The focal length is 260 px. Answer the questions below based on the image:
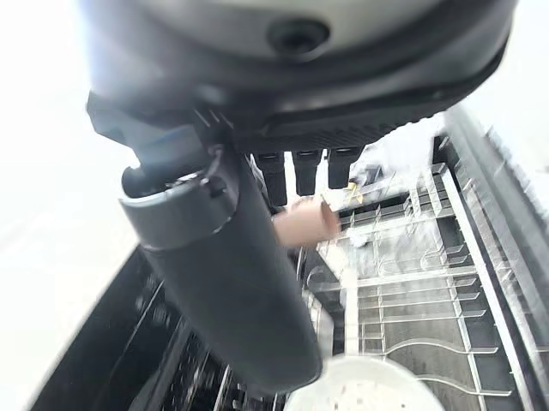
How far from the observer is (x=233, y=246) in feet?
0.213

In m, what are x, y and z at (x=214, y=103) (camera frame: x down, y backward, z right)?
(-0.024, -0.055, -0.012)

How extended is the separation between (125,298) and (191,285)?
0.214 meters

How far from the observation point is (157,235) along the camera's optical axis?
6.0 centimetres

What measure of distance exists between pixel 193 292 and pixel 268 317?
0.078ft

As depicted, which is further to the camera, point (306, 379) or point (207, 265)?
point (306, 379)

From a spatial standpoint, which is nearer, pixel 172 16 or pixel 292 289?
pixel 172 16

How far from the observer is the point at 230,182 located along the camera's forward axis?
0.060 m

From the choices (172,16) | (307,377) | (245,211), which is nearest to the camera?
(172,16)

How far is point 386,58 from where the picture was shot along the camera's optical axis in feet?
0.160

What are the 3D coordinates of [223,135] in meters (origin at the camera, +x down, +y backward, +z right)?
(-0.018, -0.060, -0.011)

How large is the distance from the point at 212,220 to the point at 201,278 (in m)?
0.017

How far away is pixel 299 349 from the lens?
0.086 meters

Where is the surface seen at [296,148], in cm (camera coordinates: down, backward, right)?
(-1.9, -7.3, 0.7)

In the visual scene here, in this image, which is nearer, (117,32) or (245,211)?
(117,32)

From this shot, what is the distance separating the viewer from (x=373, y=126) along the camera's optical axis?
0.064m

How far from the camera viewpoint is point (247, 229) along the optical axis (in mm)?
66

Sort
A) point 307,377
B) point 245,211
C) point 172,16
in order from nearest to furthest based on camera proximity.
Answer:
point 172,16, point 245,211, point 307,377

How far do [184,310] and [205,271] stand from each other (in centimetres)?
1.6

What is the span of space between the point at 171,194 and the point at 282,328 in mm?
53

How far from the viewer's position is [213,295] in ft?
0.228

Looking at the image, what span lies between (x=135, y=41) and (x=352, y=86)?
4.1 centimetres

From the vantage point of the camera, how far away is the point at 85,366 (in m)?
0.202
